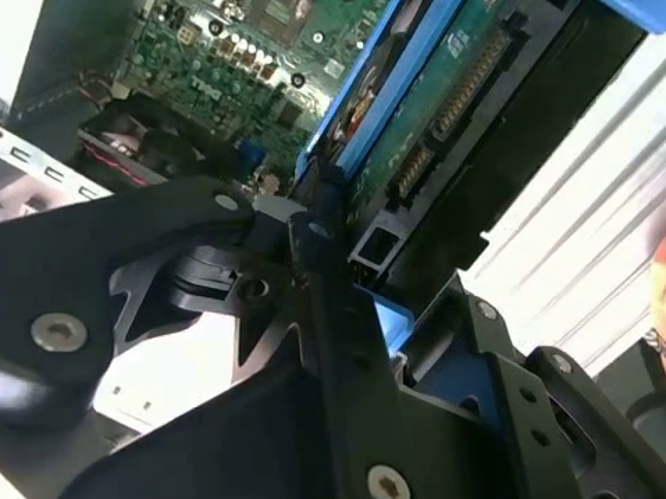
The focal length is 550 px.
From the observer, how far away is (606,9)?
0.321 feet

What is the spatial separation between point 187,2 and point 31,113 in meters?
0.148

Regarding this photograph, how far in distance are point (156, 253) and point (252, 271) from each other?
0.023 metres

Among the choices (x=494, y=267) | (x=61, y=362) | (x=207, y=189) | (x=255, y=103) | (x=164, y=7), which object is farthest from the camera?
(x=494, y=267)

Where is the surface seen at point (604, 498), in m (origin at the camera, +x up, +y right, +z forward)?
(-0.044, 0.048, 0.095)

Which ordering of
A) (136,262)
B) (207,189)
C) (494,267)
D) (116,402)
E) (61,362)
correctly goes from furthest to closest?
(116,402) → (494,267) → (207,189) → (136,262) → (61,362)

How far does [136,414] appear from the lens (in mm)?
676

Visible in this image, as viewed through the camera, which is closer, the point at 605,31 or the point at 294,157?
the point at 605,31

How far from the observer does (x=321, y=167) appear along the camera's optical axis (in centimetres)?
15.3

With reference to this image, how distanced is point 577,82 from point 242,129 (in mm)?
387

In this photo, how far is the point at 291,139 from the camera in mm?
465

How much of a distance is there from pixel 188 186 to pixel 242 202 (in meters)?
0.011

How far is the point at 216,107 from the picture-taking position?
457 mm

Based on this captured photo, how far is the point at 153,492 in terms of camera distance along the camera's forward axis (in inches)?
2.31

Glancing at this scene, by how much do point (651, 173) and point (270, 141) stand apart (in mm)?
325

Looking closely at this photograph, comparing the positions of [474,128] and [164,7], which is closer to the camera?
[474,128]

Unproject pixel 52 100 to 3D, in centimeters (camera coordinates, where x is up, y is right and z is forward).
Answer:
(9.9, -18.7, 36.6)

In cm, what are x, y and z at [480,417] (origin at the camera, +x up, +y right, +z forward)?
(-2.8, 2.5, 9.3)

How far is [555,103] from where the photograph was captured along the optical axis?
10.7 cm

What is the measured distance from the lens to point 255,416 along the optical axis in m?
0.073

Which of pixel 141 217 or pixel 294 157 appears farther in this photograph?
pixel 294 157

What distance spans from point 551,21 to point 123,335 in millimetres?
95

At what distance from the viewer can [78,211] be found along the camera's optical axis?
3.44 inches
